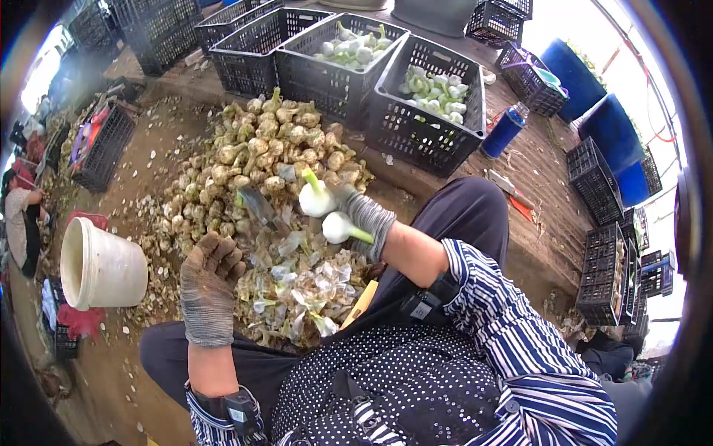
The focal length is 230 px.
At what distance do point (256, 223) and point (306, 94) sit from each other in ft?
1.46

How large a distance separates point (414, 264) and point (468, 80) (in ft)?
2.51

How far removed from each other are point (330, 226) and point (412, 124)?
0.40 meters

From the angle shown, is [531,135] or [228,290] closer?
[228,290]

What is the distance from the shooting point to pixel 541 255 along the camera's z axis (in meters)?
0.65

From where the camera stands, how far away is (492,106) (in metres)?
0.82

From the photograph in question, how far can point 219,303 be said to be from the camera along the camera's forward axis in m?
0.26

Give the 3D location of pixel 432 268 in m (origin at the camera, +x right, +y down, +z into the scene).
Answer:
(0.117, 0.061, 0.285)

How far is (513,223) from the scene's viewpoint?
0.65 m

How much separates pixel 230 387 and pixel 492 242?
0.43 m

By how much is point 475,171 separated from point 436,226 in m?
0.52

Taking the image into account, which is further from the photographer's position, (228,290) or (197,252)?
(228,290)

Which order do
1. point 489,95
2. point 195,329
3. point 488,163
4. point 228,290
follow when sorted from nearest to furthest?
point 195,329 → point 228,290 → point 488,163 → point 489,95

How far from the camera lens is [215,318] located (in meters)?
0.23

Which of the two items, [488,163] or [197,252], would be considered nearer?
[197,252]

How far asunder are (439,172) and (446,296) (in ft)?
1.60

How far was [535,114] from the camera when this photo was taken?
0.81m

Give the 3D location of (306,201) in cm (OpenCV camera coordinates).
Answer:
(-5.6, -3.1, 33.1)

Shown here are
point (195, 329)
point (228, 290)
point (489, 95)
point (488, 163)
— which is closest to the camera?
point (195, 329)

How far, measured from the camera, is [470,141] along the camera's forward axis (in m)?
0.50

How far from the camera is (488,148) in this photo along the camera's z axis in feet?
2.30

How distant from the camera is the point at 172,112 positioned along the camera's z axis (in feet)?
2.70

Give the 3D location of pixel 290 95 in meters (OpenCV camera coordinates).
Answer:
(-0.189, -0.440, 0.691)
